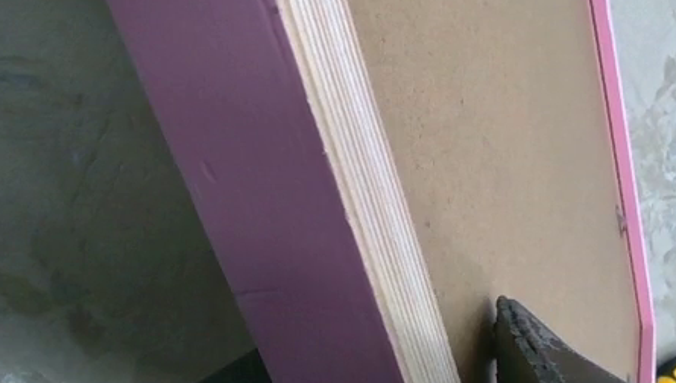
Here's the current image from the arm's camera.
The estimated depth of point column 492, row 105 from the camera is 164 mm.
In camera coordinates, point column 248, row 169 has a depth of 74 mm.
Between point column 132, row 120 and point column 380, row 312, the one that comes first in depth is point column 380, row 312.
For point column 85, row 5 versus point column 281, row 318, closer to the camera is point column 281, row 318.
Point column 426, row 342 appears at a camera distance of 84 mm.
